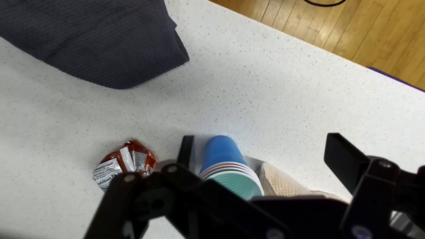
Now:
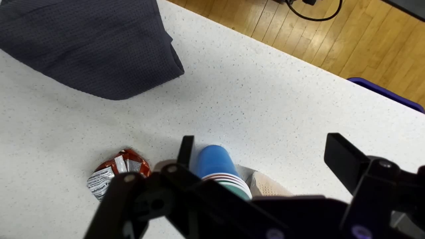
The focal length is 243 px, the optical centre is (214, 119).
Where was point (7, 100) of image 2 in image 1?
[11, 91]
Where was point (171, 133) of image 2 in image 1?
[177, 124]
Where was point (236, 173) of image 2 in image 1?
[245, 163]
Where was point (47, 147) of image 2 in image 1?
[52, 139]
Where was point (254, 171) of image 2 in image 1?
[263, 162]
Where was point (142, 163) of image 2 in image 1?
[148, 154]
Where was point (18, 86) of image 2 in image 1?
[21, 77]
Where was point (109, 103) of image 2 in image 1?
[113, 93]
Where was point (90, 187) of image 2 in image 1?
[95, 179]
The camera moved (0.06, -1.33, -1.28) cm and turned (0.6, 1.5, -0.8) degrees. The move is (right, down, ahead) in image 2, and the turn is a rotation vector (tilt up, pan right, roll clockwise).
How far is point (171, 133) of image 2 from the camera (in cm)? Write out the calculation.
In image 1: (177, 124)
Lens distortion: small
With the camera's turn undone = (177, 124) rotated by (-0.6, -1.5, 0.8) degrees = (170, 126)
Parallax in y = 126 - 133 = -7 px, too small to triangulate
Depth by eye: about 43.2 cm
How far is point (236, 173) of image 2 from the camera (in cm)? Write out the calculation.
In image 1: (245, 163)
Lens distortion: small
With the camera's turn undone = (245, 163) rotated by (-0.6, -1.5, 0.8) degrees = (238, 166)
Parallax in y = 166 - 173 = -7 px, too small to triangulate
Depth by eye: about 35.6 cm
